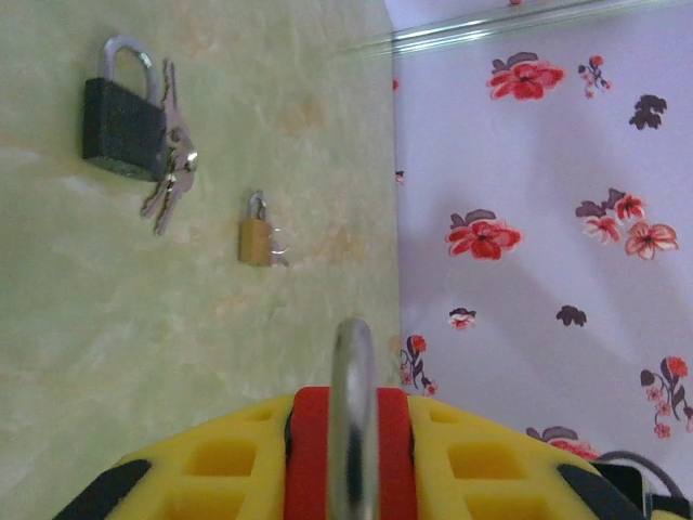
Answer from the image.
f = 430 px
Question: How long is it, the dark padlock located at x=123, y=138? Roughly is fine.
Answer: 5 centimeters

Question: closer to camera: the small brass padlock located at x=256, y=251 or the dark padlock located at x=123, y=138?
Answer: The dark padlock

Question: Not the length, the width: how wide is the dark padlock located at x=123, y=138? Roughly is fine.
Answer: 3 centimeters

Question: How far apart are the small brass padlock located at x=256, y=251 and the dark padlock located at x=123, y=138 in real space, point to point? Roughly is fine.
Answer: 10 centimeters

